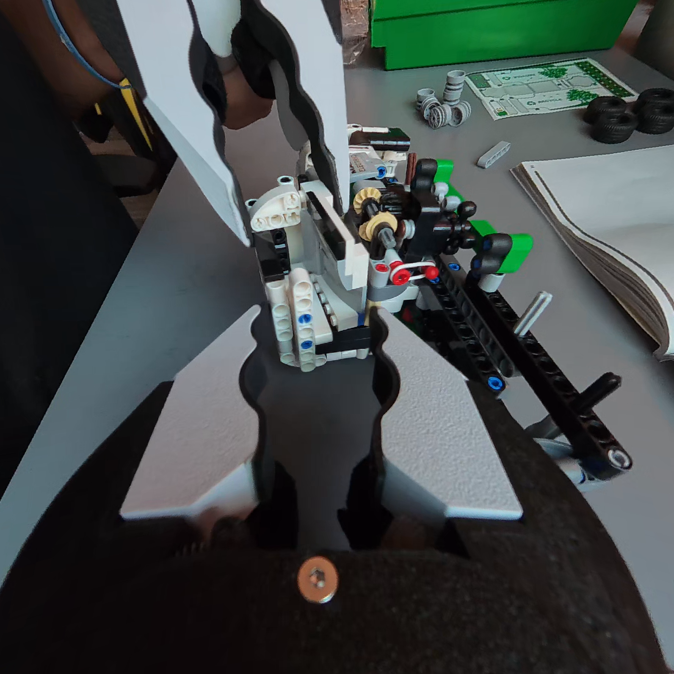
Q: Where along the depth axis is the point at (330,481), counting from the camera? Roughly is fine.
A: 6 inches
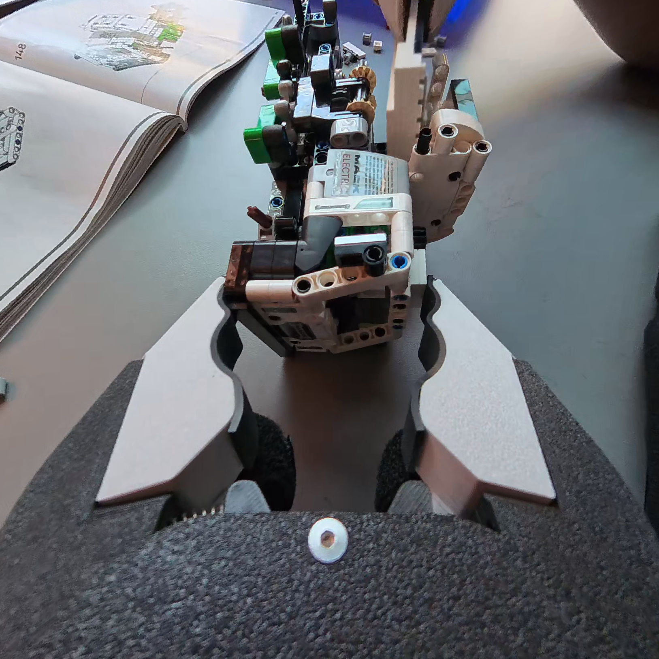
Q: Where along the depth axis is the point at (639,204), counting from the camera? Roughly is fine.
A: 9 inches
